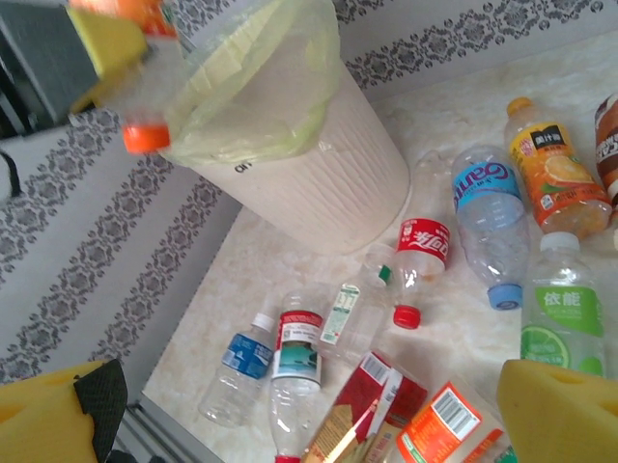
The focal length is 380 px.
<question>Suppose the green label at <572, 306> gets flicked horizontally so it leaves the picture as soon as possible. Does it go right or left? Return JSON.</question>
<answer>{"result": "right"}</answer>
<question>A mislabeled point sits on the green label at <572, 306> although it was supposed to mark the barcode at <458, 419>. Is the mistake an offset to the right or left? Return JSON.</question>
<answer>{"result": "right"}</answer>
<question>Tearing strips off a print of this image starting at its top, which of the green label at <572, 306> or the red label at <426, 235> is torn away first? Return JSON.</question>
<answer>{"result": "the red label"}</answer>
